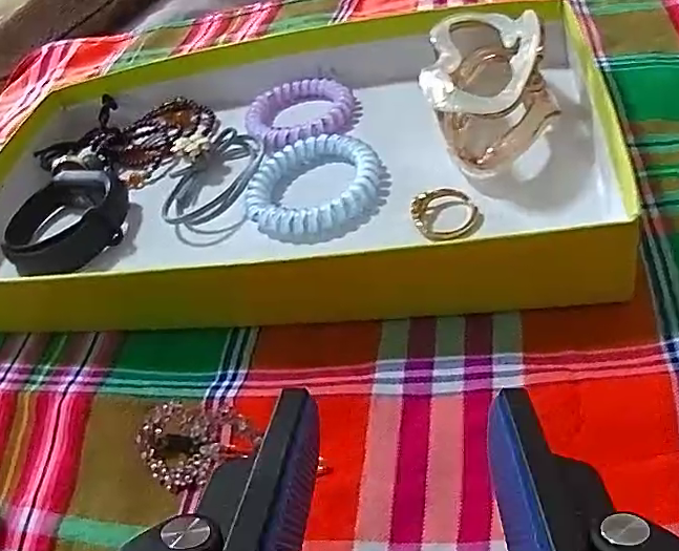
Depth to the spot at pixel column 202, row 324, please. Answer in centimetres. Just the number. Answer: 21.6
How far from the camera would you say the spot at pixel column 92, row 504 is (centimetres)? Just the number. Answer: 18.1
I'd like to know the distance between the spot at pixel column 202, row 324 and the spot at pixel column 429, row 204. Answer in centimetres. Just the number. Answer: 9.1
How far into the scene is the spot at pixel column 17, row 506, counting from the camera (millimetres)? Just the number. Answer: 186
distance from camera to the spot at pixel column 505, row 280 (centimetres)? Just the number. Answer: 18.0
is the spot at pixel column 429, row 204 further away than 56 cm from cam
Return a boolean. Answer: false
